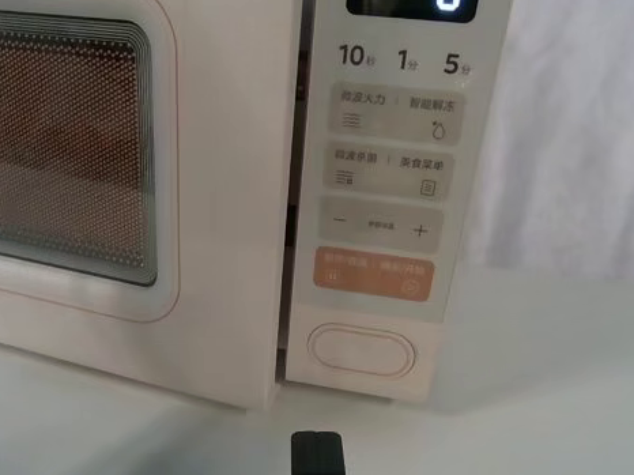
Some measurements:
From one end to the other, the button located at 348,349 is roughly six centimetres.
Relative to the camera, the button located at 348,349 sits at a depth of twenty-nine centimetres.
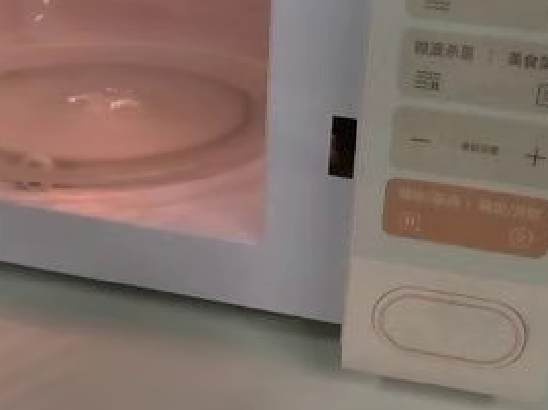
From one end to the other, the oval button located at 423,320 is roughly six centimetres.
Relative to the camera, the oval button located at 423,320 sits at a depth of twenty-nine centimetres.
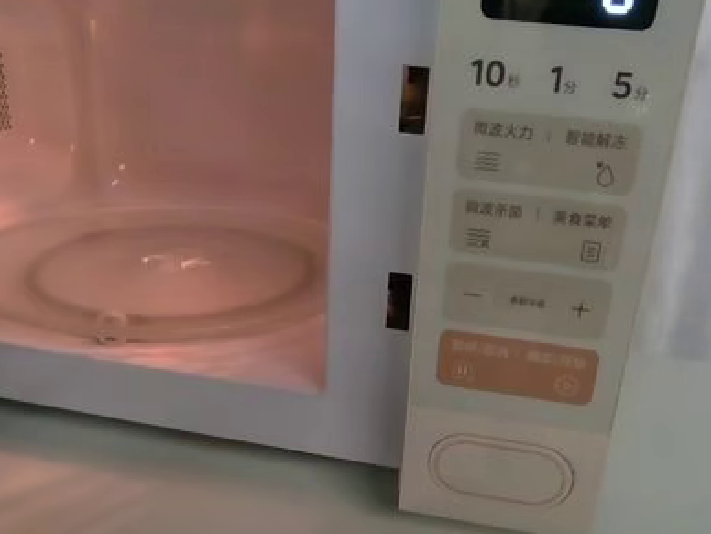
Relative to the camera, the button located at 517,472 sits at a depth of twenty-nine centimetres.
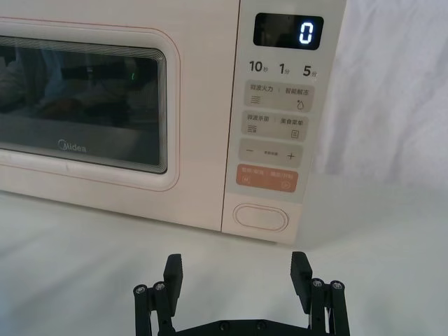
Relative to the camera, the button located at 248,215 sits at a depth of twenty-nine centimetres.
